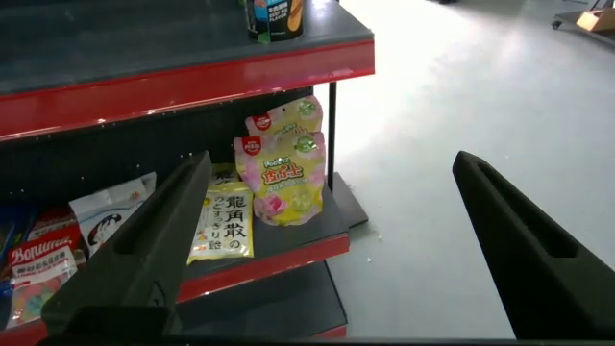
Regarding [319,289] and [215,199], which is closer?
[215,199]

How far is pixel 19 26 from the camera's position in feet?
1.381

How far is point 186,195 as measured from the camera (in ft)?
0.330

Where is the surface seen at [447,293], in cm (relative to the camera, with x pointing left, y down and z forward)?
(-50.9, 44.0, 115.3)

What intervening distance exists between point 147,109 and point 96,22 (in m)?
0.205

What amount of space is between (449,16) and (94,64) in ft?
10.541

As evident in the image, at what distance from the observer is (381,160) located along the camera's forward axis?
1.619 meters

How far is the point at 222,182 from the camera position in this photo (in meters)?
0.764

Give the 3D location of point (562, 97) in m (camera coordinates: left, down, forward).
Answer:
(-1.632, -0.487, 2.020)

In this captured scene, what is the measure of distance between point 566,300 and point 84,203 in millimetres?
823

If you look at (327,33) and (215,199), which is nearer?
(327,33)

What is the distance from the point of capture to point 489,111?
1.908 m

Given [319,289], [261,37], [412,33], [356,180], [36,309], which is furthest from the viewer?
[412,33]

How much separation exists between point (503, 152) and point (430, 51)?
109.2 centimetres

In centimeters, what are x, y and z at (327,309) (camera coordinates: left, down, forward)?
(-6.1, 43.2, 99.7)

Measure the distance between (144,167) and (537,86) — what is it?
7.849 feet

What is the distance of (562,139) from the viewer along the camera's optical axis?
175.9 centimetres

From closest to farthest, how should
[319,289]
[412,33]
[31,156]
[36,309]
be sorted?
[36,309] < [31,156] < [319,289] < [412,33]

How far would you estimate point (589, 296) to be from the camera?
68 millimetres

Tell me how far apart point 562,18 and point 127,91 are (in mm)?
3550

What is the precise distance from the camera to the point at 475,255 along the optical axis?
1.259m

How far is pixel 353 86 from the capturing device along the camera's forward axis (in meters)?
2.065

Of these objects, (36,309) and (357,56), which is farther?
(36,309)
